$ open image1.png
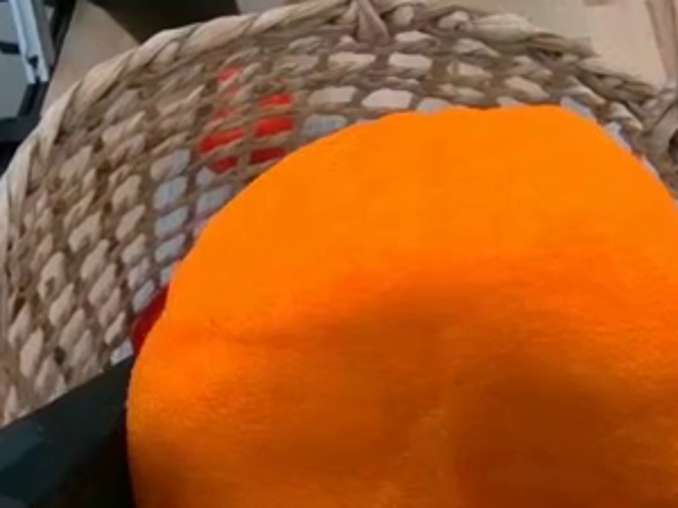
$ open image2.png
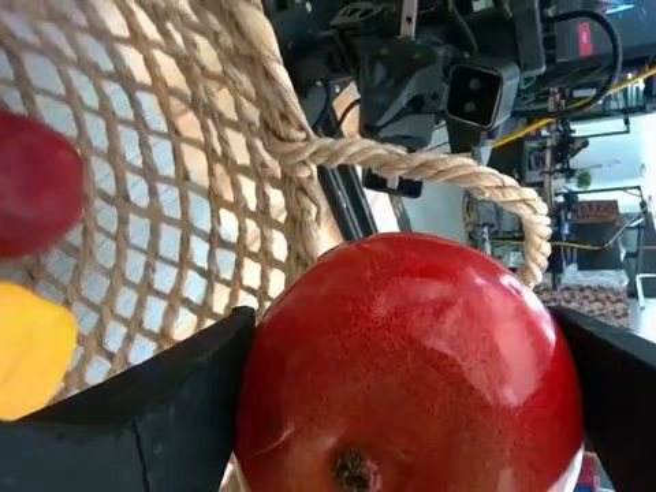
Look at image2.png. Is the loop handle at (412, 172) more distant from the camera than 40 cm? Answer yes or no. No
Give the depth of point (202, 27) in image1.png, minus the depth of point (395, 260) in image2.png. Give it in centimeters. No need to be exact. 16
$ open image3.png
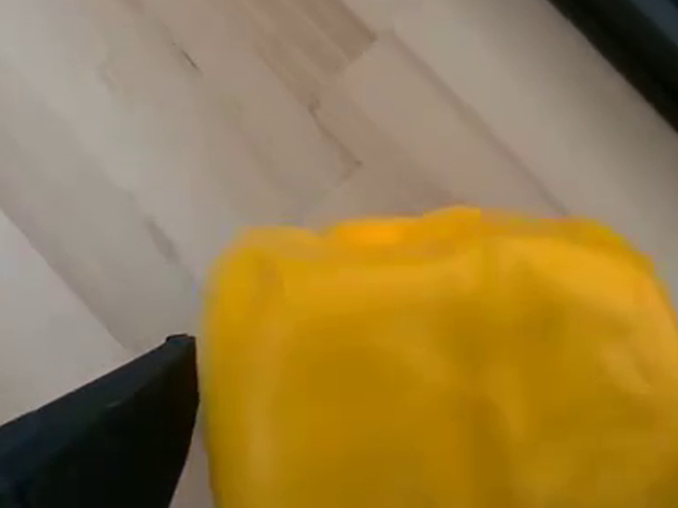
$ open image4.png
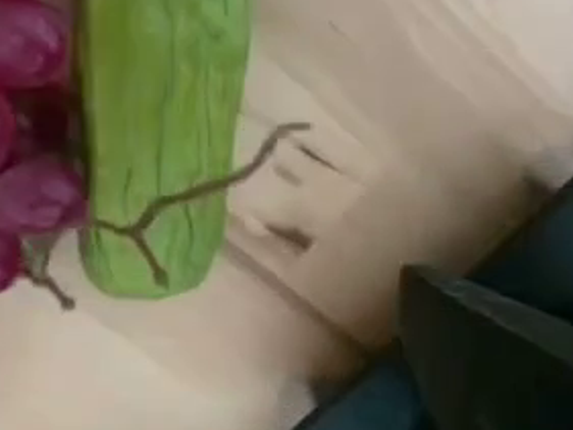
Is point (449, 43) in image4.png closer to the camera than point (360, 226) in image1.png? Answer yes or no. No
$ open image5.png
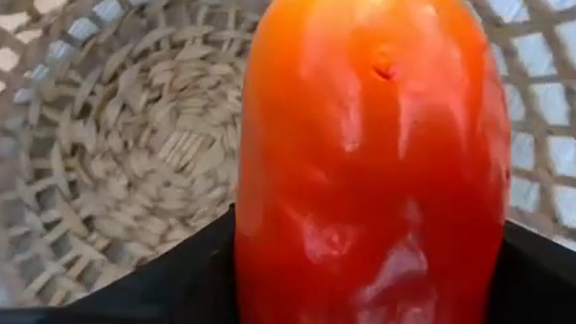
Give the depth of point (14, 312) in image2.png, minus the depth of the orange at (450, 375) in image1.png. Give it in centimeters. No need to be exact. 16
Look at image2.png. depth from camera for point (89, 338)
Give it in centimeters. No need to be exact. 30
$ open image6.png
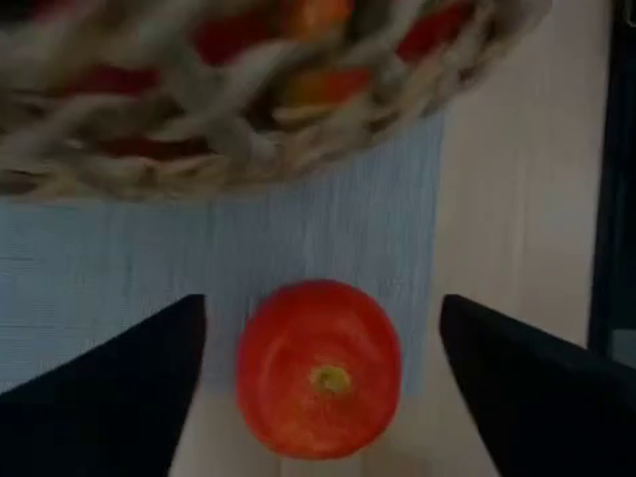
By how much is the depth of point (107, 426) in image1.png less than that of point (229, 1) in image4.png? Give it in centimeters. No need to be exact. 6
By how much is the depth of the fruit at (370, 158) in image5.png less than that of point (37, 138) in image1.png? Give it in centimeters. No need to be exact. 16
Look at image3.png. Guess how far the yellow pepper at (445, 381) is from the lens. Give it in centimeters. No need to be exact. 7
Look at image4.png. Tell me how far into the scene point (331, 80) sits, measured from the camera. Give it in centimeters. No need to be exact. 19
